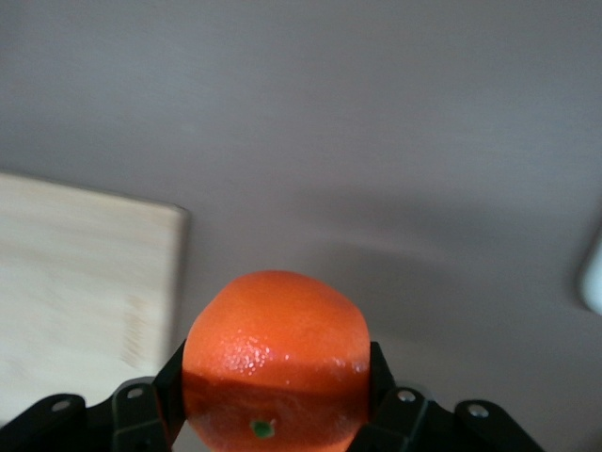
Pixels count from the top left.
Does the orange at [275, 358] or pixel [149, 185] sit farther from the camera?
pixel [149, 185]
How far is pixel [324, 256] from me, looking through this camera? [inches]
approximately 12.8 in
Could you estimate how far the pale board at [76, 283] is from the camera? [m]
approximately 0.315 m
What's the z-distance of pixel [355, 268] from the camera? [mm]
approximately 327 mm
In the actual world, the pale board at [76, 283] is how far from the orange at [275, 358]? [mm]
approximately 270 mm
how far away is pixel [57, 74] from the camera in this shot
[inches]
approximately 11.4 in
